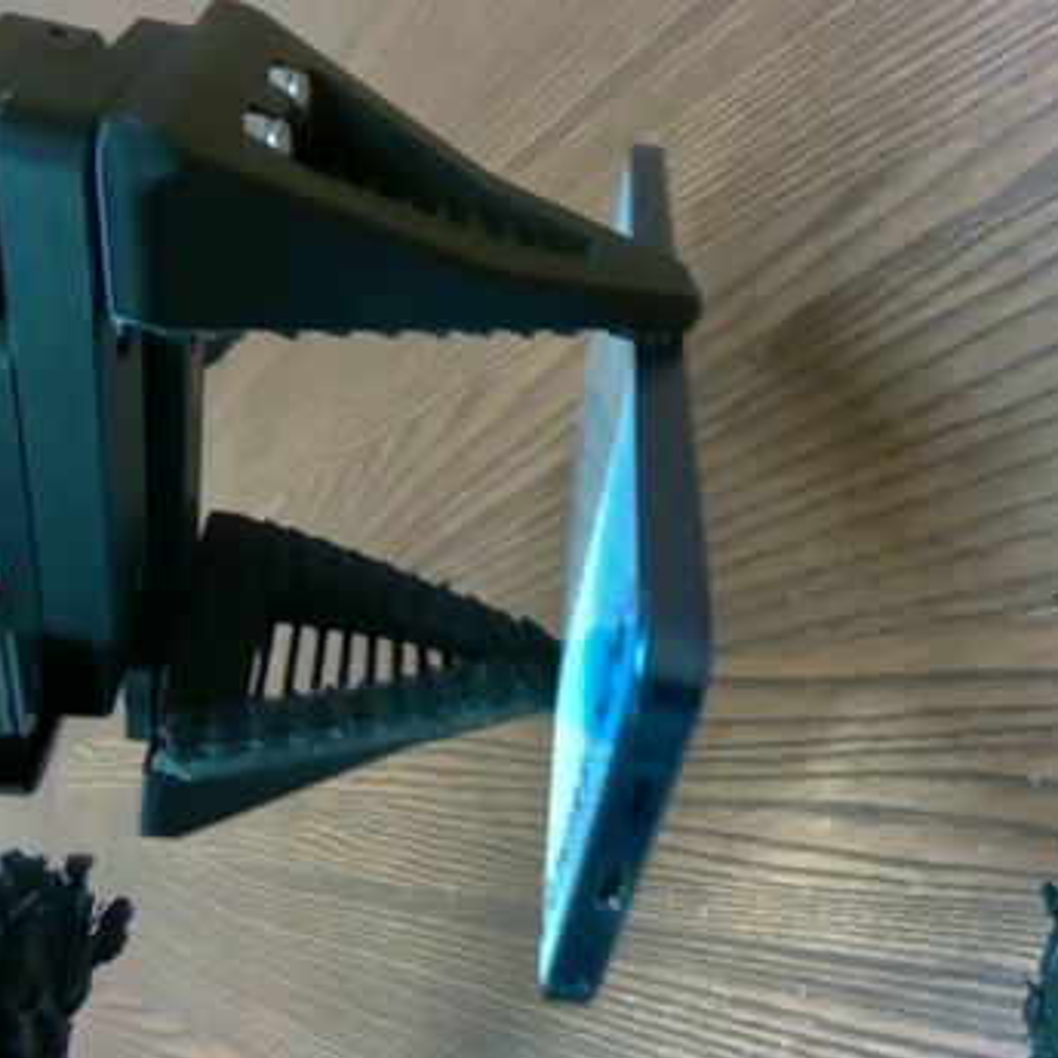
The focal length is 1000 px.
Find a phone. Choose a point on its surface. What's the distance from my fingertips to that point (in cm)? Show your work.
Where the fingertips would meet: pixel (573, 916), depth ≈ 9.5 cm
Phone: pixel (635, 595), depth ≈ 10.5 cm
Ahead = object depth − fingertip depth = 10.5 − 9.5 = 1.0 cm
Right of the fingertips ≈ 0.6 cm
Down from the fingertips ≈ -3.0 cm
Total distance = √(ahead² + right² + down²) = √(1.0² + 0.6² + (-3.0)²) = 3.2 cm
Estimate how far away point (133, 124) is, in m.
0.10
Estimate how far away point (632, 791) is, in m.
0.11
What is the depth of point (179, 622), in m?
0.18
